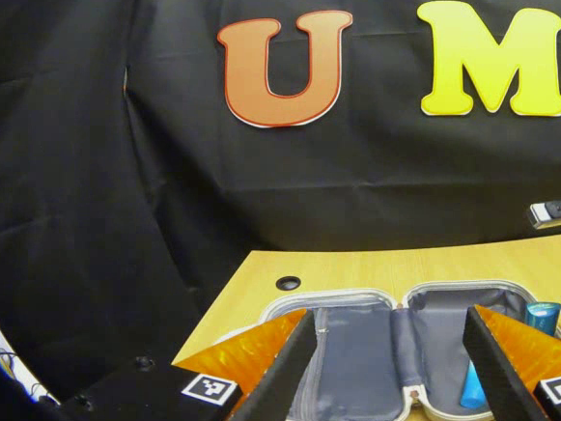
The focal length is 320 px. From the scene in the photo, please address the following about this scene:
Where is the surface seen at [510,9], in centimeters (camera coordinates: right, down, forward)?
(42.7, -48.6, 36.6)

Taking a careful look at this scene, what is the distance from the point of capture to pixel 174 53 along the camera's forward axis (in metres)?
0.628

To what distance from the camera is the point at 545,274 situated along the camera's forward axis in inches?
16.47

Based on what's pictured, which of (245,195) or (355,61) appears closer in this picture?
(355,61)

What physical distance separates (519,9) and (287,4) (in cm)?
51.6

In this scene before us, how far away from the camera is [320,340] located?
37.9 centimetres

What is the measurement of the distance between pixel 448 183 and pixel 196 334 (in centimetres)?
58.7

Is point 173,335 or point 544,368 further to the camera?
point 173,335

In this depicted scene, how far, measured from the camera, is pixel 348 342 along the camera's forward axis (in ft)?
1.197

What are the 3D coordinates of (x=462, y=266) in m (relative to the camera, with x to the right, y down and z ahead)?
(0.359, 0.139, 0.531)

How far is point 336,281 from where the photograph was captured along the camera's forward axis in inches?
22.78

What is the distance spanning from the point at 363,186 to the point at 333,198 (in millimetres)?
70

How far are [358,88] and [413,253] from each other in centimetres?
42.0

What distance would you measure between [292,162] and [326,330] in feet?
1.286

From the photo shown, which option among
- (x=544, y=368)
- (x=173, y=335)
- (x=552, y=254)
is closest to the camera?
(x=544, y=368)

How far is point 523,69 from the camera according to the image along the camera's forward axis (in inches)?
16.06

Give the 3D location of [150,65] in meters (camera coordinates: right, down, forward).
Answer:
(-0.364, -0.374, 0.639)

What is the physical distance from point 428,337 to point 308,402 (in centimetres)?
21.1

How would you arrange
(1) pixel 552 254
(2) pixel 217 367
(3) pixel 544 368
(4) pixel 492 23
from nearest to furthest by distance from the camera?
(3) pixel 544 368 → (2) pixel 217 367 → (4) pixel 492 23 → (1) pixel 552 254

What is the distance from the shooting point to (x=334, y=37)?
52.9 cm

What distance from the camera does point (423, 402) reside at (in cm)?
22.6

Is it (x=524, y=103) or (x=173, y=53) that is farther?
(x=173, y=53)

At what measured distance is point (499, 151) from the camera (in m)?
0.492
